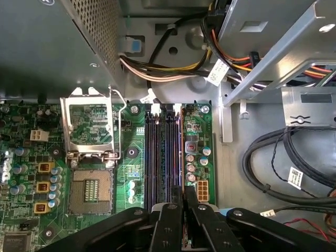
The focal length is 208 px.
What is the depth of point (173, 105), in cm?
19.5
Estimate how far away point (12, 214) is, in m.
0.195
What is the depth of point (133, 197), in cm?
19.9
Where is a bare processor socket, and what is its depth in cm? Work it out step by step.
Location: (90, 188)
Edge pixels: (90, 213), (91, 170)
Apparent size = √((91 − 90)² + (213 − 170)²) = 43 px
True size ≈ 4.0 cm
Distance = focal length × true size ÷ apparent size = 208 × 4.0 ÷ 43 = 19.3 cm
